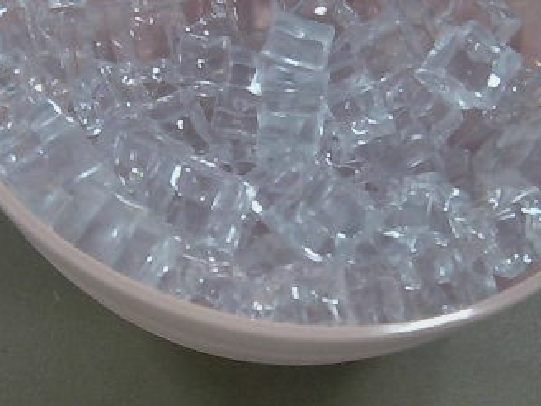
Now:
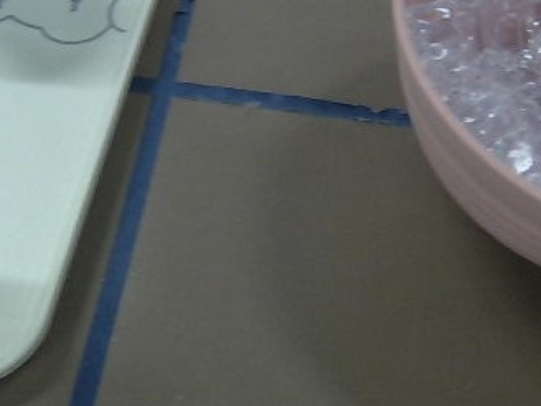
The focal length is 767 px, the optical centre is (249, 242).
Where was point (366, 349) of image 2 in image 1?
out of view
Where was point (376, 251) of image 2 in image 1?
out of view
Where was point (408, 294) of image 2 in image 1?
[33, 373]
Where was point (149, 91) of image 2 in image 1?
out of view
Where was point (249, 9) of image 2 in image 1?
out of view
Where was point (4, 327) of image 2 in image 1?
out of view
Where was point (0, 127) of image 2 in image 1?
out of view
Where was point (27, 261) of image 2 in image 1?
out of view
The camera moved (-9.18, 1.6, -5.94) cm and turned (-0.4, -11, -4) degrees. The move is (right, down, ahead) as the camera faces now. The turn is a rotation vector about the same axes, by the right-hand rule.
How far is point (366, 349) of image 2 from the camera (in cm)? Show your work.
In image 1: out of view, so can't triangulate
Depth by eye: about 31.3 cm
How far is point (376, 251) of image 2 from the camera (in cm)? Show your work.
In image 1: out of view, so can't triangulate
Depth by eye: about 33.4 cm
